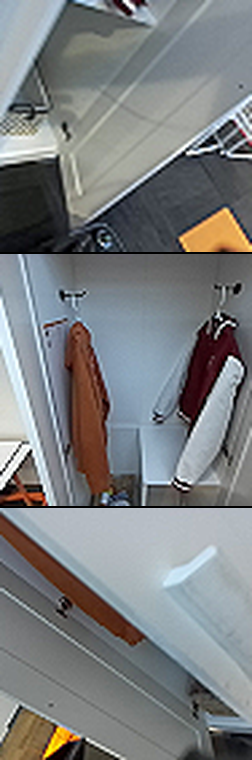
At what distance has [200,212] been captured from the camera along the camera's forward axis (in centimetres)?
172.1

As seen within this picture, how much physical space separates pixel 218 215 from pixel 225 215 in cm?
6.6

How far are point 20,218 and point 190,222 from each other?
3.153 ft

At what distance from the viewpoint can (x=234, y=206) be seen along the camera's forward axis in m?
1.961

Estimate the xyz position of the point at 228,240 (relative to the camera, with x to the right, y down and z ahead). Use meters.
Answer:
(0.615, 0.691, 1.690)

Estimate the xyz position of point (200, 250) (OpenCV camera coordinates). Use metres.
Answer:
(0.397, 0.667, 1.508)

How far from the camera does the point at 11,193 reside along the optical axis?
113.6 centimetres

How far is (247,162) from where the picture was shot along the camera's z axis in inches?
98.93

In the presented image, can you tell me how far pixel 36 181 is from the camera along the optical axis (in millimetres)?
1240

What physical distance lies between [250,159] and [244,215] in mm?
777

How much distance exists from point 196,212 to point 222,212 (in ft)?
0.750

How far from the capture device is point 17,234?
1.055 metres

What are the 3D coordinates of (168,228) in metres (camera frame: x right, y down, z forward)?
(0.226, 0.545, 1.499)

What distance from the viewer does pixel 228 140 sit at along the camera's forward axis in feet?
8.374

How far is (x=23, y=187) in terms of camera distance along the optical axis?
1188mm

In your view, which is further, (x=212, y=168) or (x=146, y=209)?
(x=212, y=168)

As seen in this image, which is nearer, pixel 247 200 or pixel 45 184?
pixel 45 184

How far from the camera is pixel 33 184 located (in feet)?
4.004

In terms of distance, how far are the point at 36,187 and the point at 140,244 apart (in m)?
0.559

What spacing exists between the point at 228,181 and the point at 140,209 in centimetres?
95.4
